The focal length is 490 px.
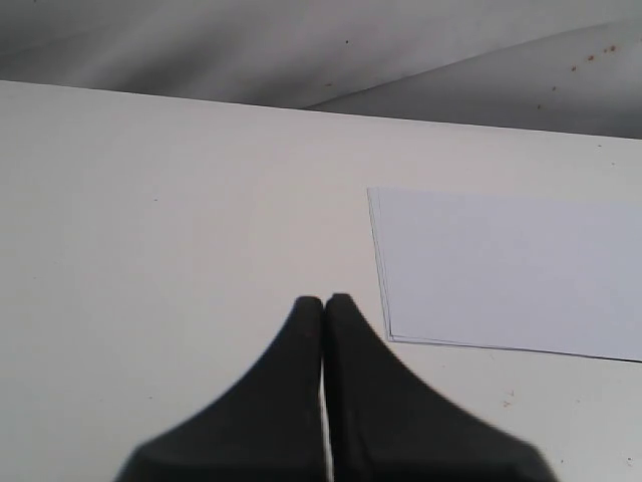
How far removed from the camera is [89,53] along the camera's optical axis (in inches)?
27.71

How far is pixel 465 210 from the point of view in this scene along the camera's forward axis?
0.492 m

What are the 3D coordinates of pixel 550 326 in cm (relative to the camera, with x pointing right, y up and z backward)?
(17.4, -8.1, -37.6)

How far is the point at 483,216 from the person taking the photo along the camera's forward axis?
0.486 meters

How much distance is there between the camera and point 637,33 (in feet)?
2.242

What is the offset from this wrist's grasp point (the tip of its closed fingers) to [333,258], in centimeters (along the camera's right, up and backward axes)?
(1.0, -0.1, -29.4)

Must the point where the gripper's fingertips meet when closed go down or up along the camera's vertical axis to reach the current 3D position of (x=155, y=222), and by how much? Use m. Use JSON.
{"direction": "up", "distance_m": 0.029}

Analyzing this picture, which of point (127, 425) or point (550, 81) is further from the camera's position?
point (550, 81)

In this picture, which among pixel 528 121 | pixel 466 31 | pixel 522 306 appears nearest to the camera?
pixel 522 306

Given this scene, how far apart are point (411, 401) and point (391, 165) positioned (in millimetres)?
494

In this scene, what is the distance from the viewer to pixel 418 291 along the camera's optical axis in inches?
15.45

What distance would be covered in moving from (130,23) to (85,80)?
0.118 meters

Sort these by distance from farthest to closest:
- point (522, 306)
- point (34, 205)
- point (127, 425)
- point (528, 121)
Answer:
point (528, 121) > point (34, 205) > point (522, 306) > point (127, 425)

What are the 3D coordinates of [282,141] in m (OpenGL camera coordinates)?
(-0.043, 0.091, -0.573)

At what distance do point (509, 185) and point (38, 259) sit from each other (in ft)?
1.489

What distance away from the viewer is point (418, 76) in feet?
2.375

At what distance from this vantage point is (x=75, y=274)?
36.8 cm

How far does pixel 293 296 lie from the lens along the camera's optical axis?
0.373m

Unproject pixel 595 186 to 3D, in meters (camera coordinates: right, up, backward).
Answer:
(0.307, 0.037, -0.555)

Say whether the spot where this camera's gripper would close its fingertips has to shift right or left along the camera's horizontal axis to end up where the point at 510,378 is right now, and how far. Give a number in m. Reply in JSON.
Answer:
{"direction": "right", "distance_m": 0.127}

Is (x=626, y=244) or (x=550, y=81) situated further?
(x=550, y=81)

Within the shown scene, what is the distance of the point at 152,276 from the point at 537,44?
607 millimetres

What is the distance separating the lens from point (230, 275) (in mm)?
384

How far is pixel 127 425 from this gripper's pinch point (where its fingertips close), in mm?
213

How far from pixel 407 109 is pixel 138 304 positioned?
1.750 ft

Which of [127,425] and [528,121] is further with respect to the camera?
[528,121]

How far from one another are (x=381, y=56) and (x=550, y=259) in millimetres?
393
